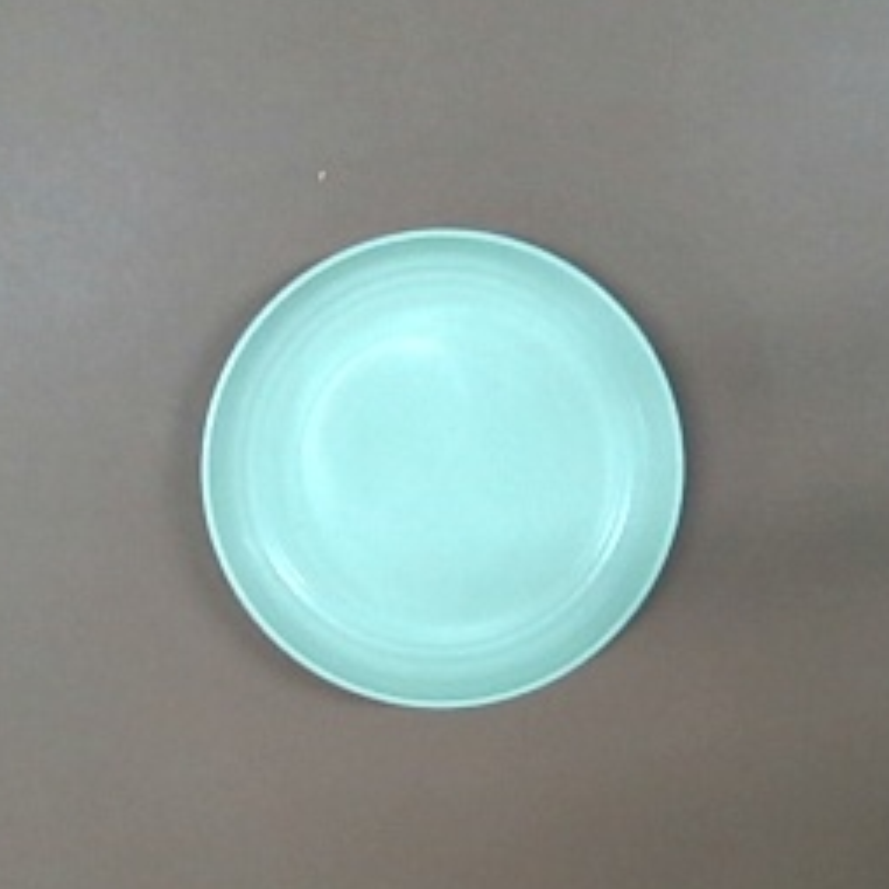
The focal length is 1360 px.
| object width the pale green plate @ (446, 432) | 18.8 cm. |
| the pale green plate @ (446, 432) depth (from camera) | 55.0 cm. |
